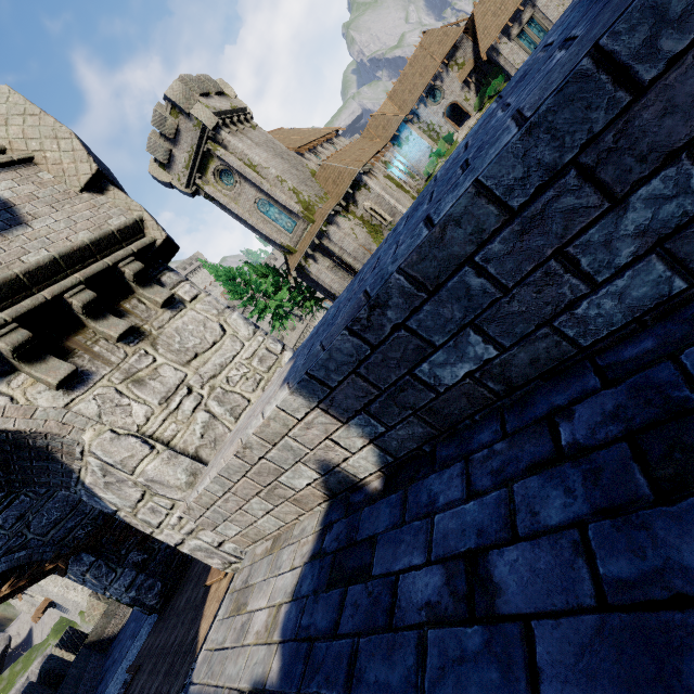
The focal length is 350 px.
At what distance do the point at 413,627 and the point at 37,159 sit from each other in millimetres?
7950

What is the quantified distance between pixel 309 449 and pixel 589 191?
7.63 feet

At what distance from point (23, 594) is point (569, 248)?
63.2m

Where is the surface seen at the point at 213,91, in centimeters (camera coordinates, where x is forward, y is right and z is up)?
(2836, -1094, 2087)

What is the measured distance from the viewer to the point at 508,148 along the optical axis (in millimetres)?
1248

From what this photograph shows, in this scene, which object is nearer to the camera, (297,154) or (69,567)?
(69,567)

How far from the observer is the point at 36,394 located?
4234 mm

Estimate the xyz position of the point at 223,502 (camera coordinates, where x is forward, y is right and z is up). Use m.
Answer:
(3.75, -1.33, -1.68)

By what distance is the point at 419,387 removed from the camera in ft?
6.73

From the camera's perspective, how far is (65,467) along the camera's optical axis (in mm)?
4762

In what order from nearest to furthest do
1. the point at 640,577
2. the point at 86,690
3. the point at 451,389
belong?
the point at 640,577
the point at 451,389
the point at 86,690

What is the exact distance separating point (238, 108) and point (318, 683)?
119 ft

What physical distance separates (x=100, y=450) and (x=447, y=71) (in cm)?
4723

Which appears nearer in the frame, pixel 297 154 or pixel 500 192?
pixel 500 192

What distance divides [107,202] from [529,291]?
702 cm

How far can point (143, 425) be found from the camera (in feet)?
15.4

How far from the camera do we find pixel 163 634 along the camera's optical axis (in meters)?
7.84

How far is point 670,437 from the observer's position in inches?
47.1

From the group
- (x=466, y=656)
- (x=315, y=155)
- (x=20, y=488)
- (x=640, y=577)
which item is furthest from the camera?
(x=315, y=155)

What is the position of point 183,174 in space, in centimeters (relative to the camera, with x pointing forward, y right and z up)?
(2897, -1362, 1444)

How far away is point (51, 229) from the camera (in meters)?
5.10

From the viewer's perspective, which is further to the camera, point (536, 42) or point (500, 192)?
point (536, 42)

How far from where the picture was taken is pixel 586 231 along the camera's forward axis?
1.35m
